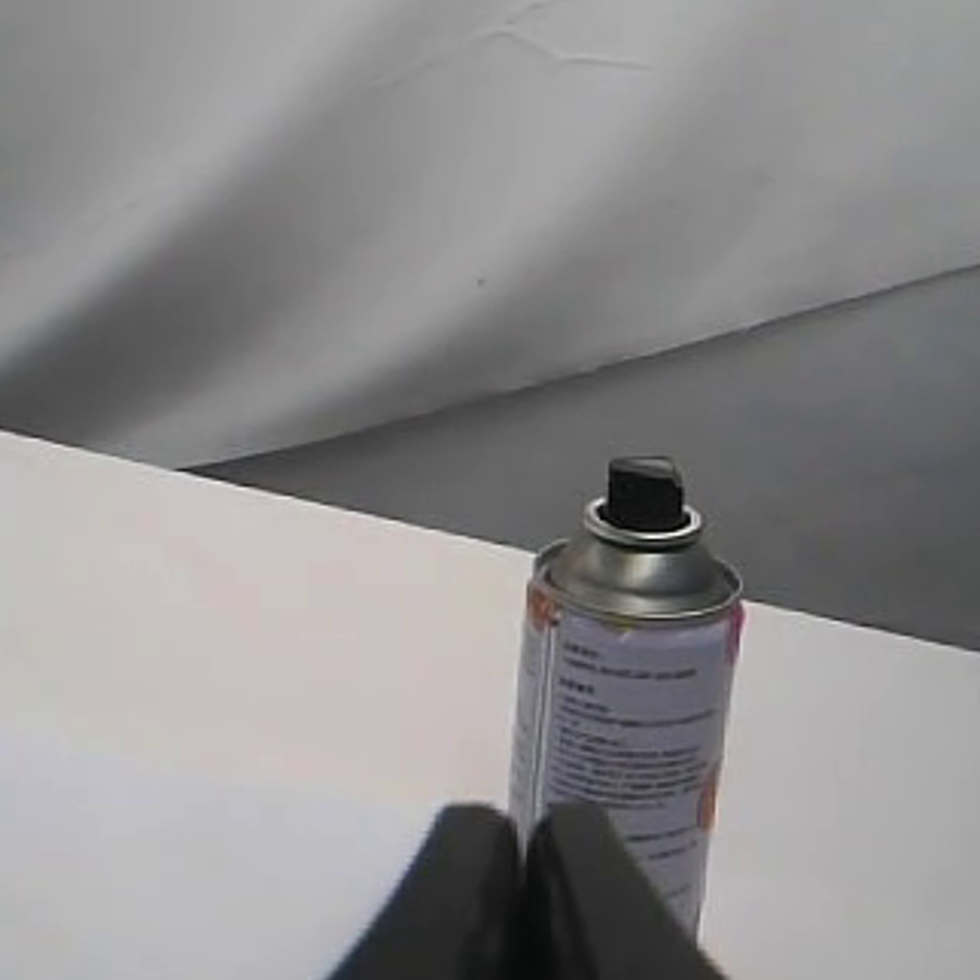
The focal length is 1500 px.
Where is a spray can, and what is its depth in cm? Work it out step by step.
Location: (634, 619)
Edge pixels: (522, 672), (730, 701)
Span in the image = sqrt((730 - 522)**2 + (701 - 672)**2) = 210 px
Physical span ~ 5.9 cm
Distance = focal length * physical span / span in the image = 1500 * 5.9 / 210 = 42.1 cm
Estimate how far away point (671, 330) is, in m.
0.982
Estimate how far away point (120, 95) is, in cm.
104.7
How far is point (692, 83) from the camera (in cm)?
92.3
